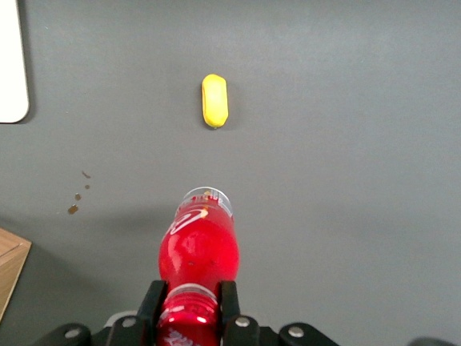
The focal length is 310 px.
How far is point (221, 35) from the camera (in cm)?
51.1
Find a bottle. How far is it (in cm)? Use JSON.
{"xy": [198, 256], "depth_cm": 15.6}
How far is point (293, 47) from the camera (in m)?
0.514
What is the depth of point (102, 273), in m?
0.614
